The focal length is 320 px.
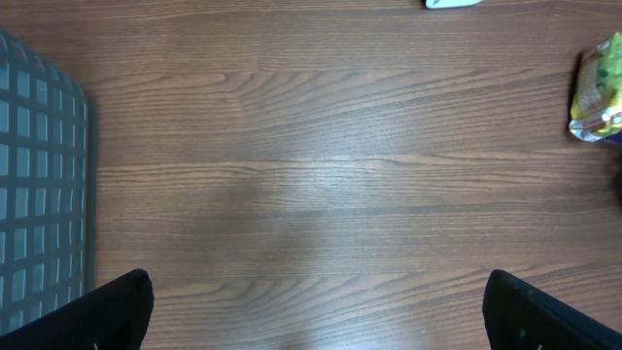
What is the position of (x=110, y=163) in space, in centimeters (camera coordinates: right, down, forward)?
(-27.3, -1.7, 42.4)

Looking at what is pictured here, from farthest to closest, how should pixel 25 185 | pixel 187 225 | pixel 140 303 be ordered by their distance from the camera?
pixel 187 225
pixel 25 185
pixel 140 303

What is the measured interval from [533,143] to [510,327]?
18.47 inches

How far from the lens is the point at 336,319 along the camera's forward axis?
0.43 meters

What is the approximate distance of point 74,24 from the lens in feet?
1.41

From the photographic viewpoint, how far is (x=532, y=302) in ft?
0.23

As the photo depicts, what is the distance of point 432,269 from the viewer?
1.435ft

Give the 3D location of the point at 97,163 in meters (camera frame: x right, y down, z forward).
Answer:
(-0.290, -0.017, 0.424)

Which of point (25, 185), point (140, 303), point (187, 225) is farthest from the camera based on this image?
point (187, 225)

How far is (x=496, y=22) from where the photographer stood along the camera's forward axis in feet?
1.50

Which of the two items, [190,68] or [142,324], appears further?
[190,68]

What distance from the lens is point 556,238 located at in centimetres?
44.6

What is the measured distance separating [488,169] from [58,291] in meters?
0.56

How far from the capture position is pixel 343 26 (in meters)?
0.45

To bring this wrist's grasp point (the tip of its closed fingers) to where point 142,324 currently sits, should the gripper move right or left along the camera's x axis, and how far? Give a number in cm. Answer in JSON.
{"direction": "left", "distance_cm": 4.8}

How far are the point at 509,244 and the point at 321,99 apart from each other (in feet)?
1.10

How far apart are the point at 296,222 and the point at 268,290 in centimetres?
9.9

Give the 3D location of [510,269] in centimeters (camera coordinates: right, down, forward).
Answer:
(28.1, 13.2, 44.1)

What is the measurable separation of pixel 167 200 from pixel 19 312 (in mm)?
181

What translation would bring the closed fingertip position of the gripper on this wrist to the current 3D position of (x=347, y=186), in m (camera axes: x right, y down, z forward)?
(0.050, -0.020, 0.341)

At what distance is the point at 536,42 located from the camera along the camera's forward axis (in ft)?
1.50

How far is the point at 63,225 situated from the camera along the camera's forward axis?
14.01 inches

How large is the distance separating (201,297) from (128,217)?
14.5cm

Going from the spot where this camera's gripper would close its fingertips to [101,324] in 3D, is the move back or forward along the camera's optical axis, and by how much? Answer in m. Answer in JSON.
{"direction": "back", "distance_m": 0.023}

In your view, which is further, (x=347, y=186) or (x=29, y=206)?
(x=347, y=186)

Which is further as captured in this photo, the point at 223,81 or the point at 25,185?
the point at 223,81

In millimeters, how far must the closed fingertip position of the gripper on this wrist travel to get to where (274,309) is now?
365
